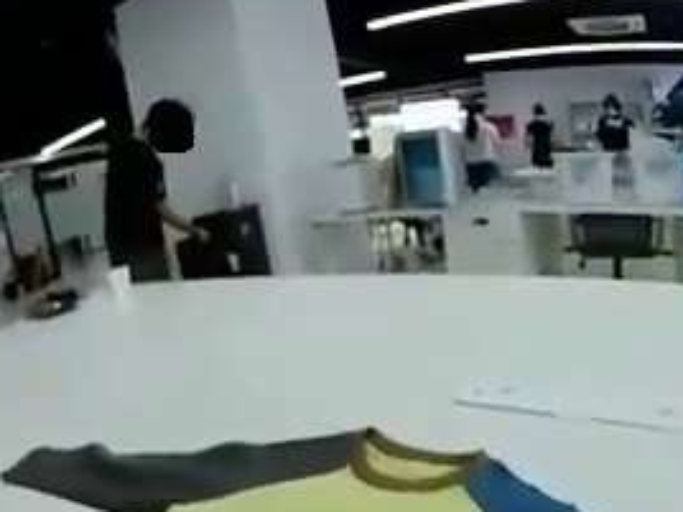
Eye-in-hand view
Compare the depth of the surface at <643, 118> and the surface at <383, 495>. Which is farther?
the surface at <643, 118>
Estimate the true distance between the surface at <268, 500> and the surface at <70, 449>. (in cm)
34.3cm
Can you measure the surface at <154, 426> to the surface at <383, 495> in cm?
36.2cm
Report the depth difference of the surface at <154, 426> with respect to the surface at <268, 500>. (in cm)
20.3cm
Compared to the surface at <70, 449>, how much farther from the lens is the surface at <460, 291> in cm?
46.8cm
What distance separates the surface at <597, 403> from the camera in cm?
55.6cm
Checking: how far is the surface at <643, 118> from the surface at <597, 403> in cm?
711.9cm
